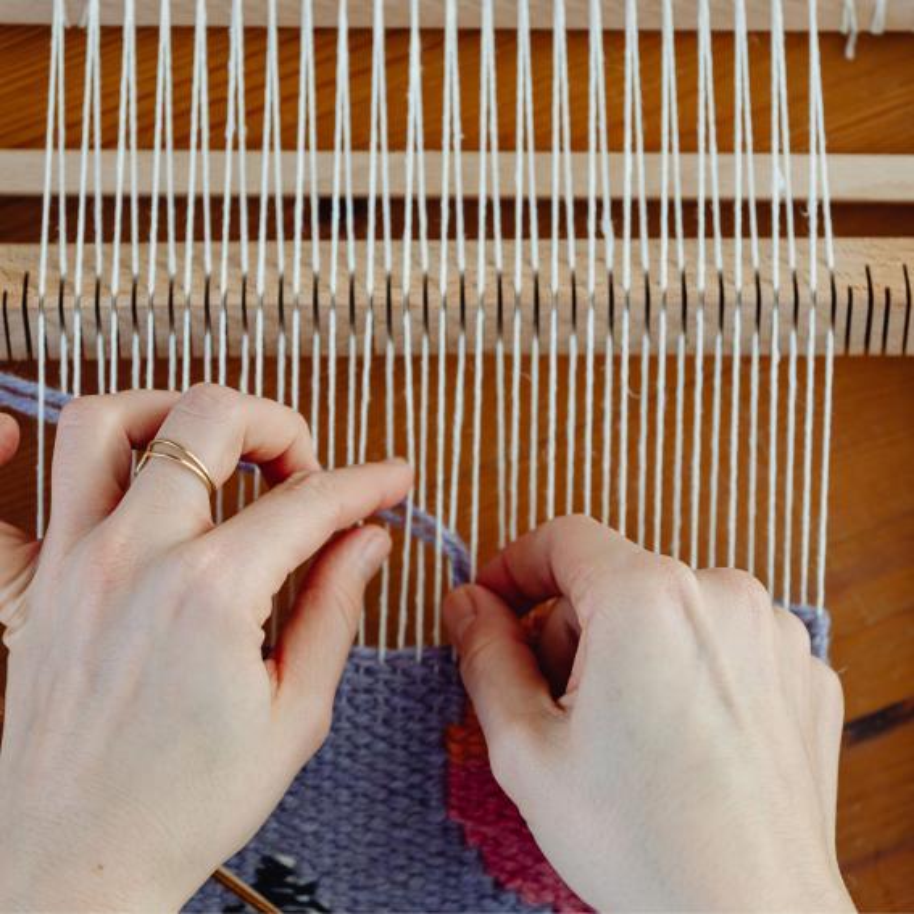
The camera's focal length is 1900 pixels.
the gold ring overall length (m): 0.019
